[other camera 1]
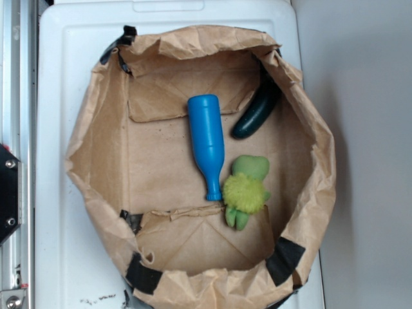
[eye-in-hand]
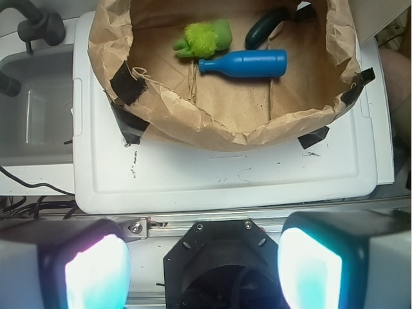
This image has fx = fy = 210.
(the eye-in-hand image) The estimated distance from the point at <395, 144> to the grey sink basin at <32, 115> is 61 cm.
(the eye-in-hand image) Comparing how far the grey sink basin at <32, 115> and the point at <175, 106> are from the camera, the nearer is the point at <175, 106>.
